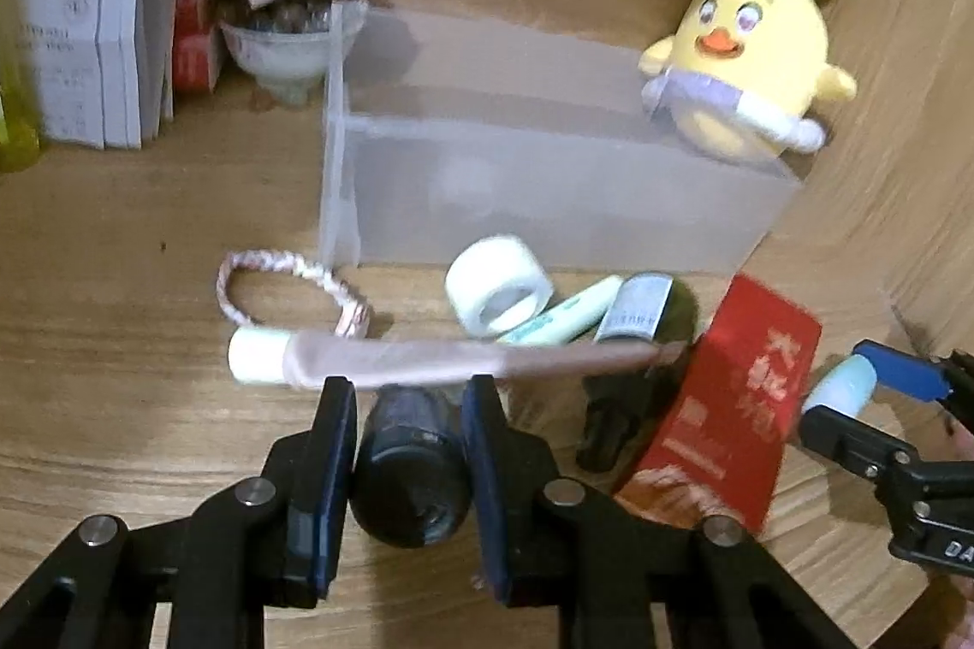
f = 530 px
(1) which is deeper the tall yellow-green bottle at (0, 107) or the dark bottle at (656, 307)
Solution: I'd go with the tall yellow-green bottle.
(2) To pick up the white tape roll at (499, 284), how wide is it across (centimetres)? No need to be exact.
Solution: Somewhere near 4 centimetres.
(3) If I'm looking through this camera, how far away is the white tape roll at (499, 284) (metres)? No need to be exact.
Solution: Roughly 0.20 metres from the viewpoint.
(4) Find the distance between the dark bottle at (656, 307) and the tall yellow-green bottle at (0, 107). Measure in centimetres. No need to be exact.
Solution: roughly 35 centimetres
